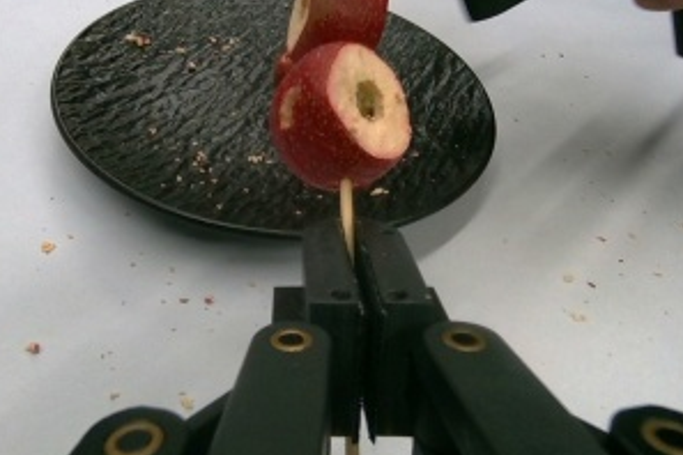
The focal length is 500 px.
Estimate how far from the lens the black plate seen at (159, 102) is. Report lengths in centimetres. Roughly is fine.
about 23 centimetres
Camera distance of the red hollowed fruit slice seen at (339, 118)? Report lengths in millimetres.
about 83 millimetres
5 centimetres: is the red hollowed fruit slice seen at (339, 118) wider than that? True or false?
false
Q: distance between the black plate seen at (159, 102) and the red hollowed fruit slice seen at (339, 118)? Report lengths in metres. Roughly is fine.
about 0.17 metres
